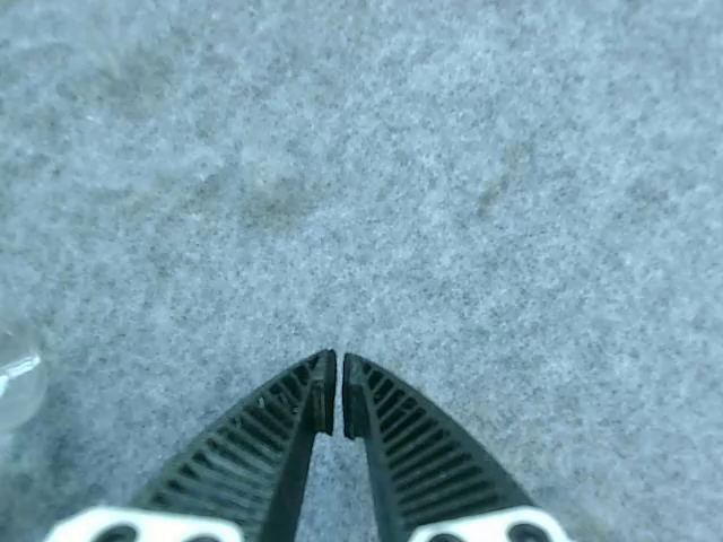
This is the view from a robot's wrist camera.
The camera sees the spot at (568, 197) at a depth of 5.5in.
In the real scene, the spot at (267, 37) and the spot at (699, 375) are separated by 6.0in, point to point.
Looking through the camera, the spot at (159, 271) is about 5.6in away.
